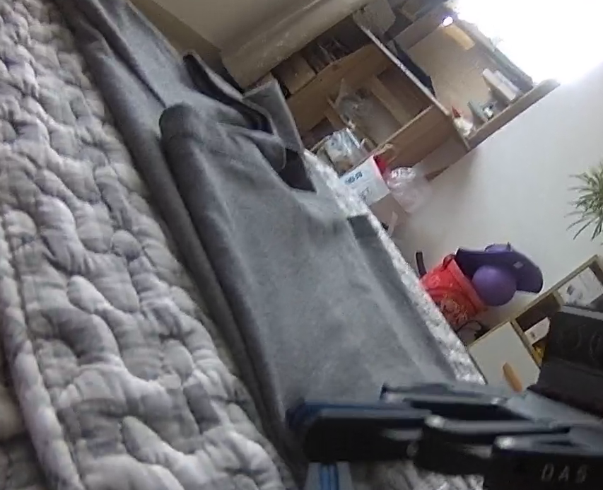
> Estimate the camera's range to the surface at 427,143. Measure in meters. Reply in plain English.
The camera sees the surface at 427,143 at a depth of 2.38 metres.
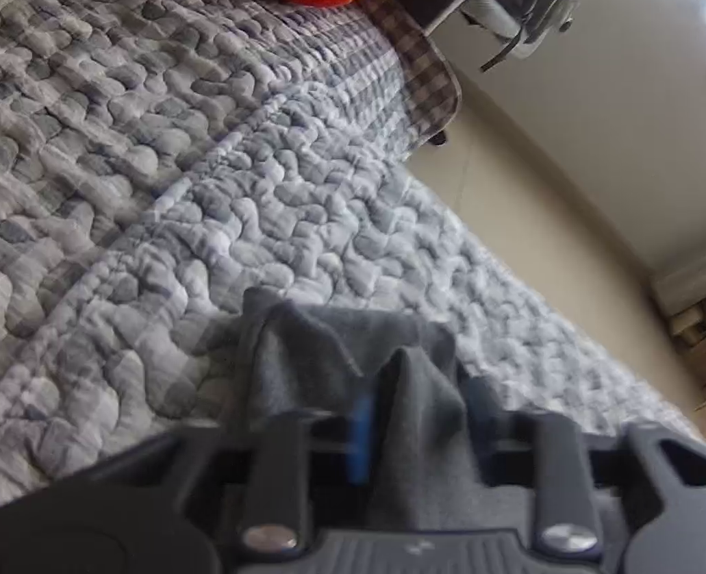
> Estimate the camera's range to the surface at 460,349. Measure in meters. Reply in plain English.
The camera sees the surface at 460,349 at a depth of 0.26 metres.
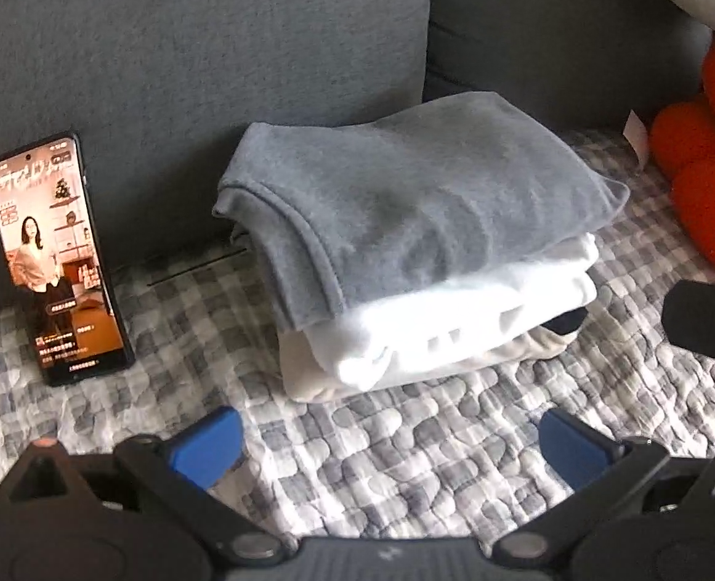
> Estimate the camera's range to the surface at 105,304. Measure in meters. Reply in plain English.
The camera sees the surface at 105,304 at a depth of 0.28 metres.
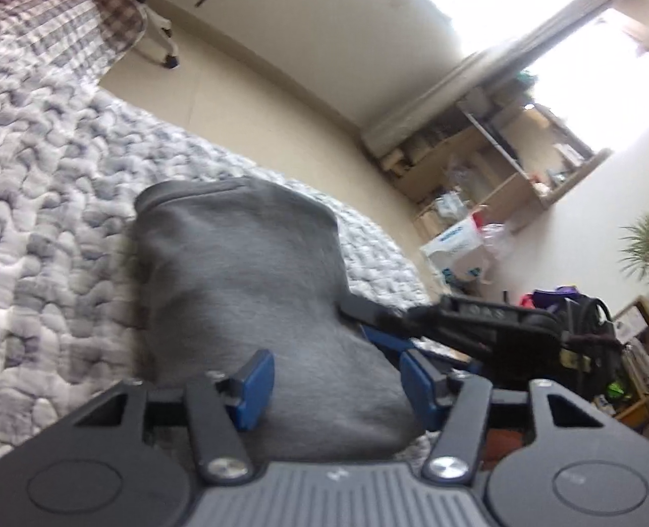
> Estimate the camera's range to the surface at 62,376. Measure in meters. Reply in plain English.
The camera sees the surface at 62,376 at a depth of 0.13 metres.
